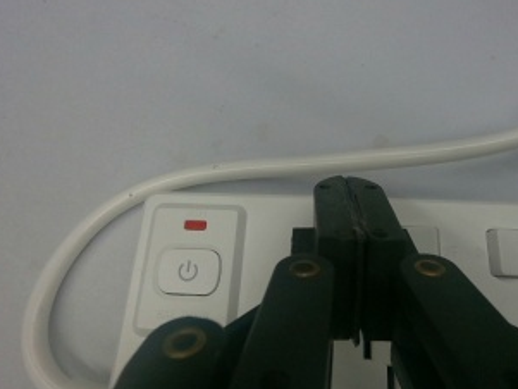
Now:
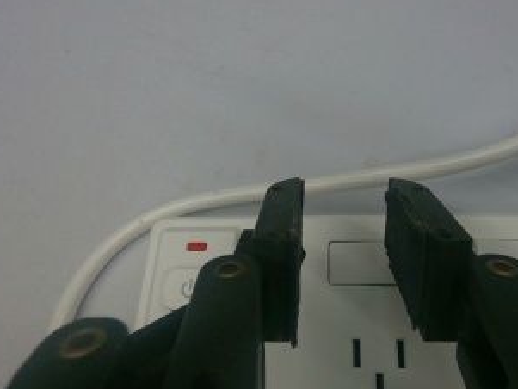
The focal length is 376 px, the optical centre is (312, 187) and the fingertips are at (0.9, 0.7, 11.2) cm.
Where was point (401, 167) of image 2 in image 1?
[413, 150]
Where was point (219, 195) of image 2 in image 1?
[218, 170]
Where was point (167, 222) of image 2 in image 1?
[162, 197]
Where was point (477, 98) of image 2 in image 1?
[494, 80]
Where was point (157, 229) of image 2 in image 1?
[151, 205]
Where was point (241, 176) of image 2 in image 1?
[241, 150]
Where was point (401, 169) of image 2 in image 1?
[412, 151]
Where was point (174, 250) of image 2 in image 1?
[170, 228]
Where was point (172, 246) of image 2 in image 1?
[168, 224]
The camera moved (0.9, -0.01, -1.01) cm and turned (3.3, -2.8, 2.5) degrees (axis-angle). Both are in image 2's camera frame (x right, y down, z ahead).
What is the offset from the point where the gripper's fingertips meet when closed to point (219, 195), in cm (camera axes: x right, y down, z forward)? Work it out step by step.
In image 1: (218, 170)
Lens distortion: small
Without the rotation = (218, 170) rotated by (-3.3, 2.8, -2.5) degrees = (237, 195)
Disparity in x = 237 − 219 = 18 px
Pixels from centre = 237 − 312 = -75 px
Depth = (focal length × move right − pixels from centre × move ahead) ÷ disparity = (376 × 0.9 − (-75) × (-1.01)) ÷ 18 = (338.4 − 75.75) ÷ 18 = 262.65 ÷ 18 = 14.6 cm
Right of the camera = (x − centre x) × depth ÷ focal length = (219 − 312) × 14.6 ÷ 376 = -3.6 cm
Down from the camera = (y − centre y) × depth ÷ focal length = (195 − 187) × 14.6 ÷ 376 = 0.3 cm
From the fingertips = (right, down, depth) − fingertips = (-3.6, 0.3, 14.6) − (0.9, 0.7, 11.2) = (-4.5, -0.4, 3.4) cm
Between the fingers? no
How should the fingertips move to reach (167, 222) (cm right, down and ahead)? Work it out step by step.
In image 1: (162, 197)
Lens distortion: small
Without the rotation = (162, 197) rotated by (-3.3, 2.8, -2.5) degrees = (183, 224)
Disparity in x = 183 − 167 = 16 px
Pixels from centre = 183 − 312 = -129 px
Depth = (focal length × move right − pixels from centre × move ahead) ÷ disparity = (376 × 0.9 − (-129) × (-1.01)) ÷ 16 = (338.4 − 130.29) ÷ 16 = 208.11 ÷ 16 = 13.0 cm
Right of the camera = (x − centre x) × depth ÷ focal length = (167 − 312) × 13.0 ÷ 376 = -5.0 cm
Down from the camera = (y − centre y) × depth ÷ focal length = (222 − 187) × 13.0 ÷ 376 = 1.2 cm
From the fingertips = (right, down, depth) − fingertips = (-5.0, 1.2, 13.0) − (0.9, 0.7, 11.2) = (-5.9, 0.5, 1.8) cm
Between the fingers? no
